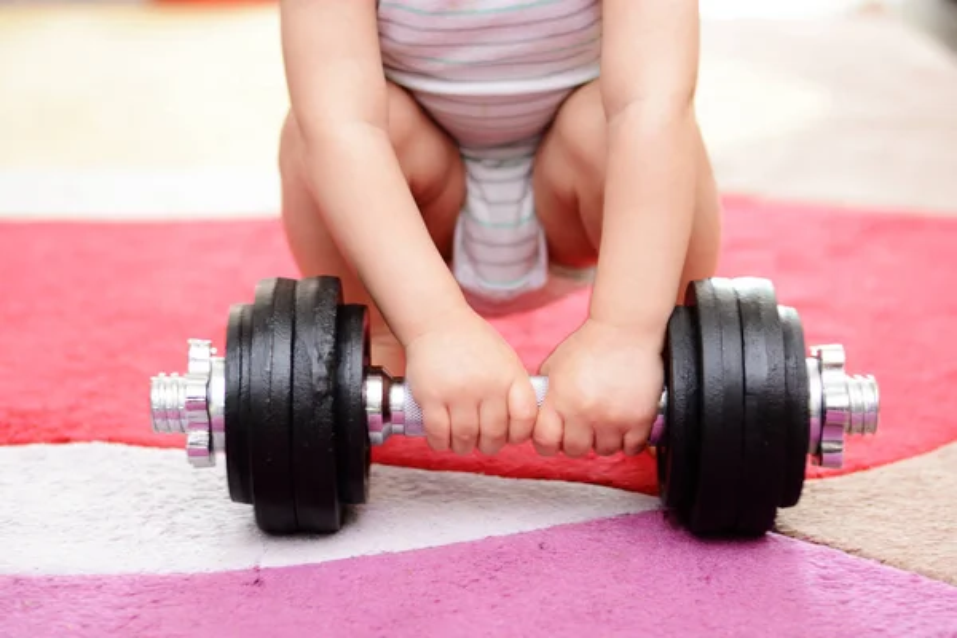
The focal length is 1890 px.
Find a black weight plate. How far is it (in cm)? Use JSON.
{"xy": [763, 405], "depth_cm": 99.3}
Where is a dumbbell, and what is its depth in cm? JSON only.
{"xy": [354, 404], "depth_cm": 101.7}
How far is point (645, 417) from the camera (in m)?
1.028
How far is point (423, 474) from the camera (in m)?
1.150
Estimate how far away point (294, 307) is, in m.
1.030
